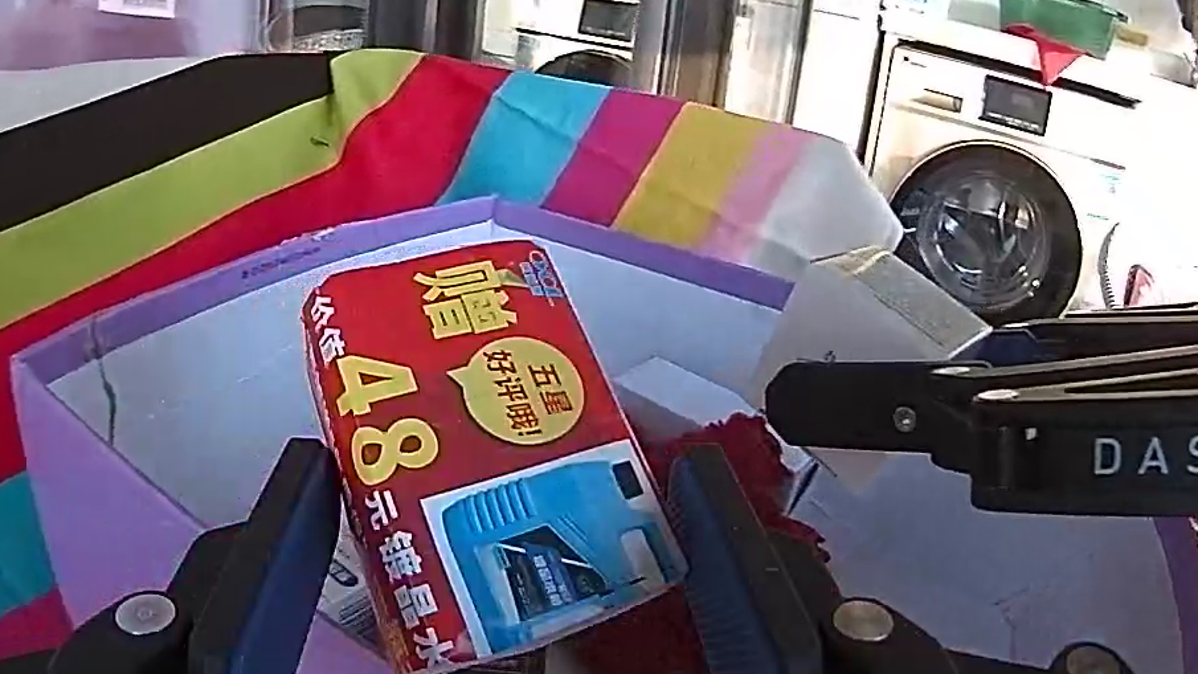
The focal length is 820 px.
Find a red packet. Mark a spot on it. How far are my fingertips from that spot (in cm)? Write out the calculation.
Where the fingertips would meet: pixel (499, 461), depth: about 13.1 cm
Red packet: pixel (495, 461), depth: about 10.7 cm
Forward = object depth - fingertip depth = 10.7 - 13.1 = -2.4 cm
Right of the fingertips: about 0.0 cm
Down from the fingertips: about -0.6 cm
Distance = sqrt(forward^2 + right^2 + down^2) = sqrt((-2.4)^2 + 0.0^2 + (-0.6)^2) = 2.5 cm
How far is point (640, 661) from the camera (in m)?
0.244
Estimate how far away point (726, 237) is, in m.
0.369
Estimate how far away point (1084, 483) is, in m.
0.101
